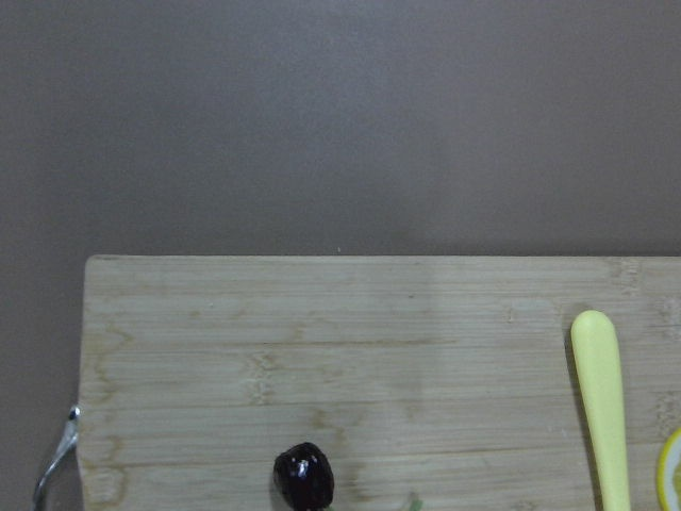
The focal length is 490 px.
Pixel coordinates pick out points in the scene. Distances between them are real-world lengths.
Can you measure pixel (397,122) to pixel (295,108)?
5.2 cm
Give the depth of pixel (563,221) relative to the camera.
25.4 cm
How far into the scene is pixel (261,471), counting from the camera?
20.3 cm
